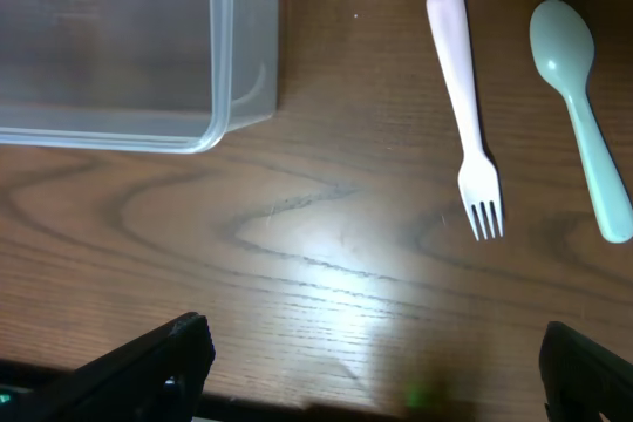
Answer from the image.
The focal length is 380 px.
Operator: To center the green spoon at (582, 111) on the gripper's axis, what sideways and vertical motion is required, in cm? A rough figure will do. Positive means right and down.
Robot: 13, -3
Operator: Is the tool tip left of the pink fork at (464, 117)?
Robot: Yes.
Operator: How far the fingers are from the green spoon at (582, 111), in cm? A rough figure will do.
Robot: 21
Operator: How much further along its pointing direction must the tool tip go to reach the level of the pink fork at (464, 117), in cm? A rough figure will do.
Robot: 17
